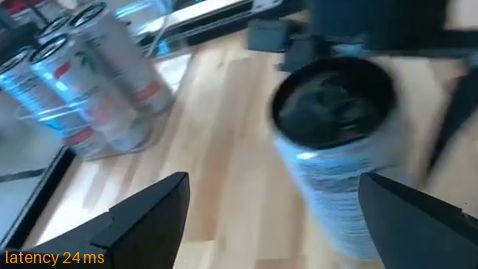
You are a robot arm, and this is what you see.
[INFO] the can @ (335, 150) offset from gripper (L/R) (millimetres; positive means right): +25
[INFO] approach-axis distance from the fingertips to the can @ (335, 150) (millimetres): 22
